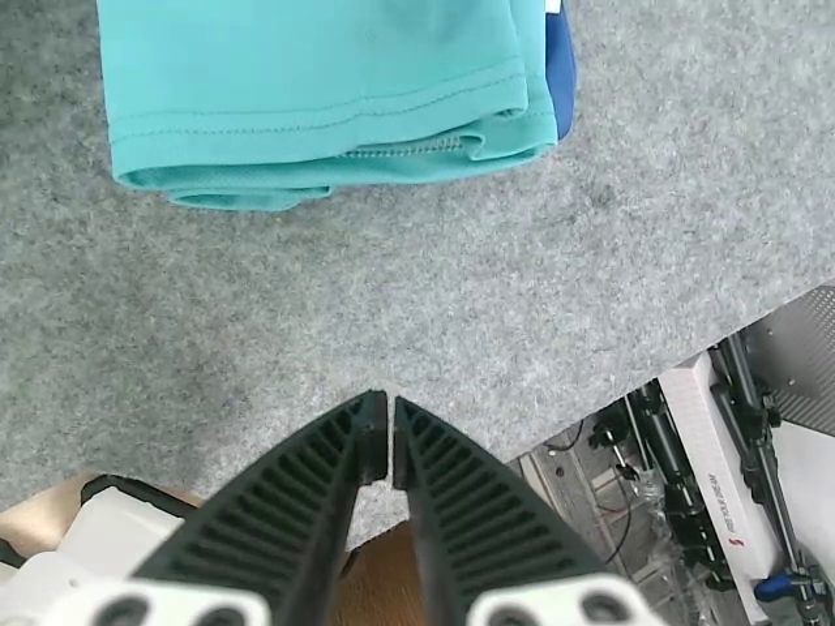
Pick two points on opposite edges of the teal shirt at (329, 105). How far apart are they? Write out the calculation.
Real span ≈ 16.3 cm
Edges: (106, 105), (573, 105)
Span in pixels = 573 − 106 = 467 px
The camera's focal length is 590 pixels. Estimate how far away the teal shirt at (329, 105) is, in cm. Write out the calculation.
Distance = focal length × real span ÷ span in pixels = 590 × 16.3 ÷ 467 = 20.6 cm
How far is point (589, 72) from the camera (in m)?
0.282
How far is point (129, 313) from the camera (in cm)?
24.5
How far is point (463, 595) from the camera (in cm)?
7.9
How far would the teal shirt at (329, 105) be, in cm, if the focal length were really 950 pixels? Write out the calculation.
Distance = focal length × real span ÷ span in pixels = 950 × 16.3 ÷ 467 = 33.2 cm
